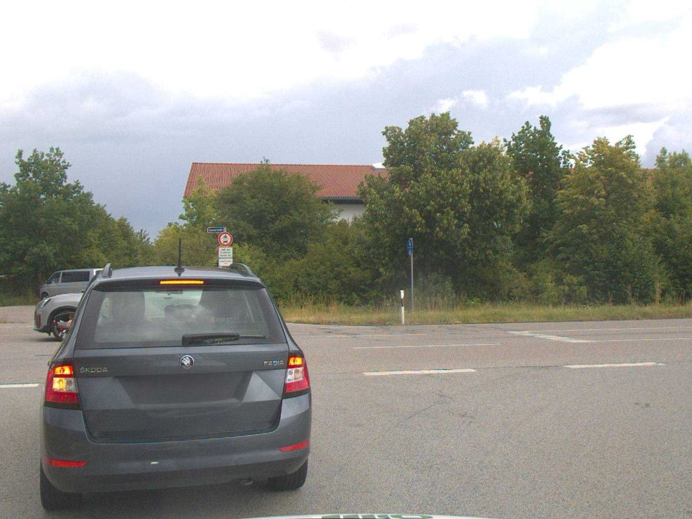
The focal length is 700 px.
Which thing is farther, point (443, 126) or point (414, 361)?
point (443, 126)

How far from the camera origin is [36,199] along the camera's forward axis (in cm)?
4121

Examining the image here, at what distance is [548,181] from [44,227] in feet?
96.1

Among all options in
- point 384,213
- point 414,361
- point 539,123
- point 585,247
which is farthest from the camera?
point 539,123

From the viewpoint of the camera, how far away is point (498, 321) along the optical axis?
71.0ft

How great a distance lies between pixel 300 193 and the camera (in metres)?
35.3

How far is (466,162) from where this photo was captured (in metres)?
30.3

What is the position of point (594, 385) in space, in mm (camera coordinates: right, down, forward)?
(3077, 1484, 8673)

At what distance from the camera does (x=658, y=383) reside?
865 centimetres

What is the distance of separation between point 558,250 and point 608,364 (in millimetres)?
27258

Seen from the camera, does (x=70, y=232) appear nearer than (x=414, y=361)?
No

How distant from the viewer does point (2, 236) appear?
135ft

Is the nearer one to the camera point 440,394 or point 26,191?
point 440,394

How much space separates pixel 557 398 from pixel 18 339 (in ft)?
47.8

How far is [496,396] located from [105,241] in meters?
63.1

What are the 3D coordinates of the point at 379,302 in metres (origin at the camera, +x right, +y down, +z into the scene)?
(1.47, 1.83, 31.25)

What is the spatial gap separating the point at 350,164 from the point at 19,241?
91.3 feet

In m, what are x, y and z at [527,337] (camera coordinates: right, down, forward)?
(4.00, 1.64, 15.41)

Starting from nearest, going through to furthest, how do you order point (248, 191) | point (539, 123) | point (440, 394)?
point (440, 394) → point (248, 191) → point (539, 123)

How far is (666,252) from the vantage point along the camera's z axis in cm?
3235

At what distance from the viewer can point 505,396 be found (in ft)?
26.2

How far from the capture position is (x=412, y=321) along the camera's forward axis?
21566 mm

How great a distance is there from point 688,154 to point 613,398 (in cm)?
3573
